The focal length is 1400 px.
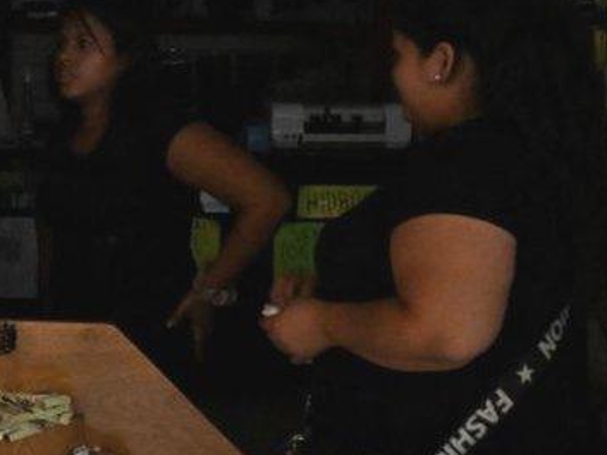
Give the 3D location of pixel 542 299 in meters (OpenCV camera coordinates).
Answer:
(0.35, 0.11, 2.20)

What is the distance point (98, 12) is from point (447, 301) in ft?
5.08

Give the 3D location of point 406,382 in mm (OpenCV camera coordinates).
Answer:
(156, 238, 2236)

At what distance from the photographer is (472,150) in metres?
2.10

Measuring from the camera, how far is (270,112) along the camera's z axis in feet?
19.9

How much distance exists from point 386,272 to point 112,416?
1.11 metres

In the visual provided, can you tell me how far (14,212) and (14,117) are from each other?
8.26ft

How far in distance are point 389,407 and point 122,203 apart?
1168 millimetres

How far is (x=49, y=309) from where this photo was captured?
344 centimetres

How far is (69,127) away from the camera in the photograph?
11.2ft

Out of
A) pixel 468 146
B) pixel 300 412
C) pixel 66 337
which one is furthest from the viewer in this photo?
pixel 300 412

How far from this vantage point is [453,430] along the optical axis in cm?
221

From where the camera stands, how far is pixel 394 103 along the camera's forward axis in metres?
6.30

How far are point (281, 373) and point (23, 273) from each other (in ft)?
4.62

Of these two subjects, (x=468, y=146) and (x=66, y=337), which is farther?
(x=66, y=337)

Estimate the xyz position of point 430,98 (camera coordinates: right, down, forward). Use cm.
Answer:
(19, -20, 221)

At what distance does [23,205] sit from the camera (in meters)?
6.83

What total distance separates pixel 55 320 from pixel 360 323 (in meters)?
1.34

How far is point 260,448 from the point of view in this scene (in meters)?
5.51

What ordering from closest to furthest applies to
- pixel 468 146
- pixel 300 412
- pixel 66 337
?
pixel 468 146 < pixel 66 337 < pixel 300 412

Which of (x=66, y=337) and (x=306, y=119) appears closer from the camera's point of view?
(x=66, y=337)

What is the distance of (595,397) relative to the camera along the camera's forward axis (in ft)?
21.3

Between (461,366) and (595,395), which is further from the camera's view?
(595,395)
